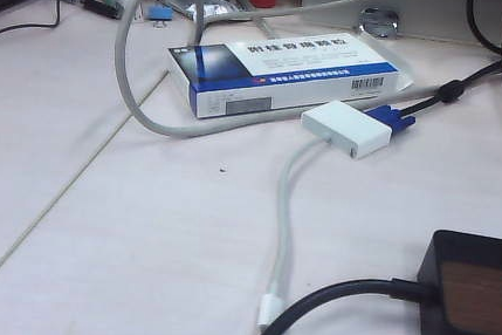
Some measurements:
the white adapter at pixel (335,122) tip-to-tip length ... 6 centimetres
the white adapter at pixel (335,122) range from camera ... 41 centimetres
